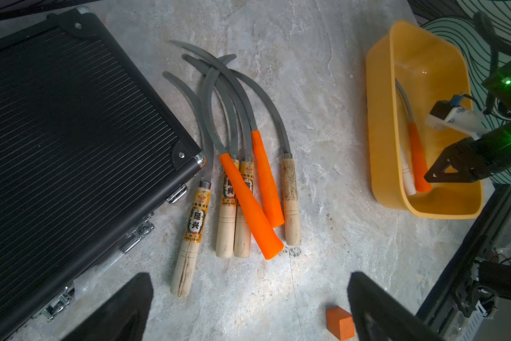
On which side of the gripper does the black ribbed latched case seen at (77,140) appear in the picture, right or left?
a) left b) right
a
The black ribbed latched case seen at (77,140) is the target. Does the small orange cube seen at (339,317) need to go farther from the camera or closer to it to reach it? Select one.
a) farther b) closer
b
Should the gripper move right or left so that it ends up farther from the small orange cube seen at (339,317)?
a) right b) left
b
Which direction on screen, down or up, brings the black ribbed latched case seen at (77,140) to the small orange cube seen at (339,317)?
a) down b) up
a
